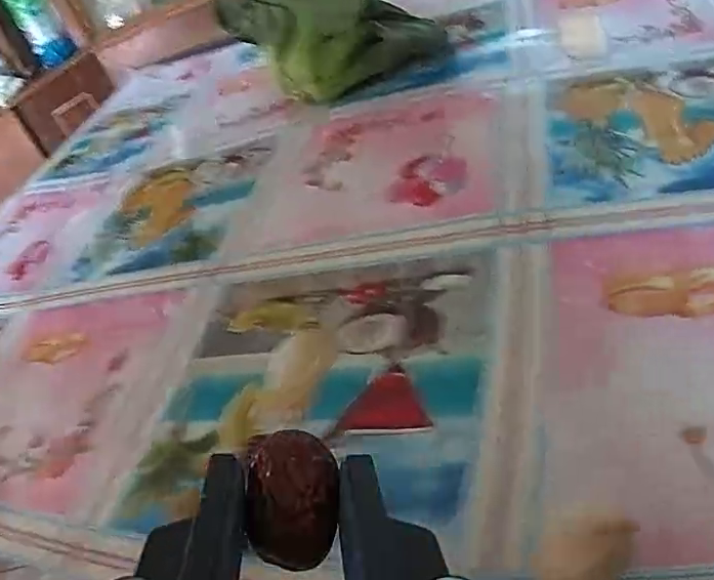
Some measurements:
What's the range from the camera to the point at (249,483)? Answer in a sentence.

In camera coordinates, the point at (249,483) has a depth of 11.3 cm.

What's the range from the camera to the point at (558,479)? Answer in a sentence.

In camera coordinates, the point at (558,479) has a depth of 16.1 cm.

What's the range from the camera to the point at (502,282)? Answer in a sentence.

In camera coordinates, the point at (502,282) has a depth of 22.5 cm.

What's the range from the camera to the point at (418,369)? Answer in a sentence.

In camera coordinates, the point at (418,369) has a depth of 21.0 cm.

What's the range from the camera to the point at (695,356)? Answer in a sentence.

In camera coordinates, the point at (695,356) has a depth of 17.2 cm.

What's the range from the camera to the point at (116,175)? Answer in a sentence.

In camera coordinates, the point at (116,175) has a depth of 46.5 cm.

